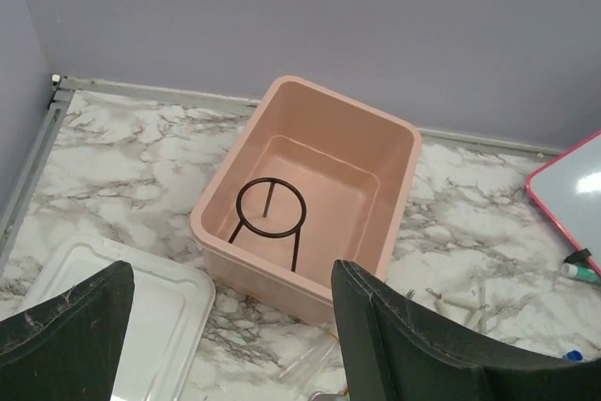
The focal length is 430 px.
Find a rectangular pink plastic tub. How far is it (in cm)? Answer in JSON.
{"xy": [321, 142], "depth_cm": 65.7}
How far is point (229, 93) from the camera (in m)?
0.765
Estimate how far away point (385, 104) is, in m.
0.767
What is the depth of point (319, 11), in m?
0.624
